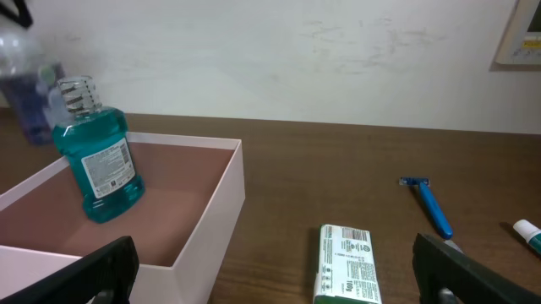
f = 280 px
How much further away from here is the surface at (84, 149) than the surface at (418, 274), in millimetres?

212

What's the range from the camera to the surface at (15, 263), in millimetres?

206

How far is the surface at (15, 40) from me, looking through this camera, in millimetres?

316

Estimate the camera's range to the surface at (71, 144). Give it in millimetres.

295

